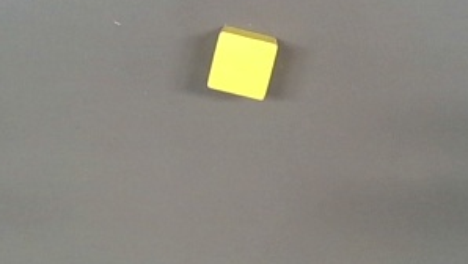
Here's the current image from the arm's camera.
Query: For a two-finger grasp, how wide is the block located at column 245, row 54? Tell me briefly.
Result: Around 5.0 centimeters, I'd say.
